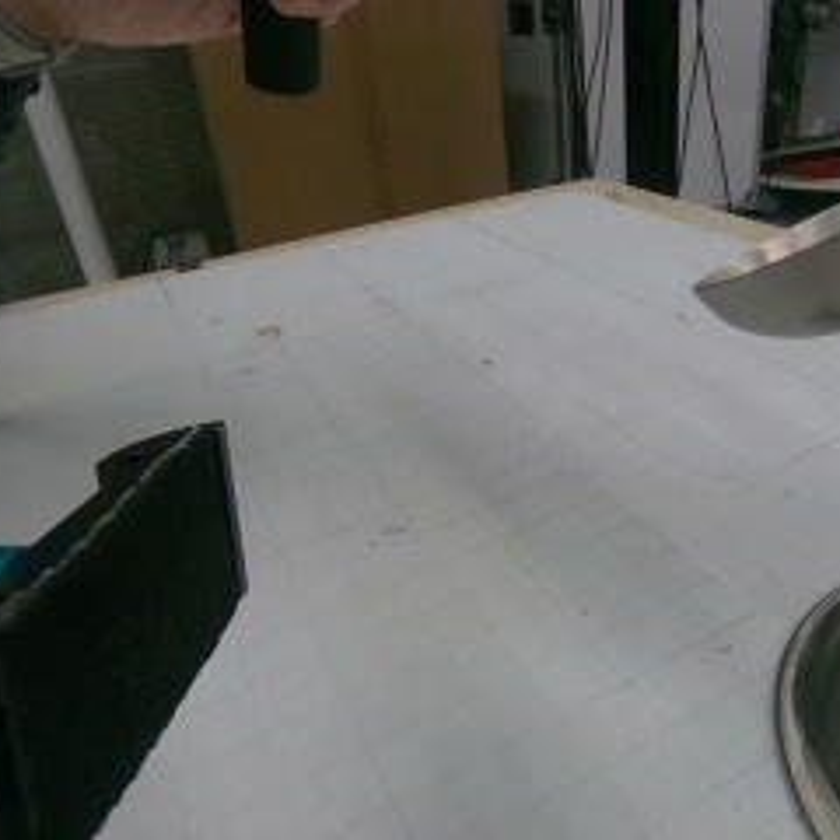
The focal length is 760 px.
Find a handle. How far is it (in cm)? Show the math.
Pixel: (285, 40)
Endpoints: (246, 47), (320, 47)
Size in pixels = 320 − 246 = 74 px
Physical size ≈ 2.2 cm
Distance from the camera = focal length × physical size ÷ size in pixels = 760 × 2.2 ÷ 74 = 22.6 cm
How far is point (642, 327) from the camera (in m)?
0.436
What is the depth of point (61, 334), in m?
0.514
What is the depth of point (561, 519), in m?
0.284
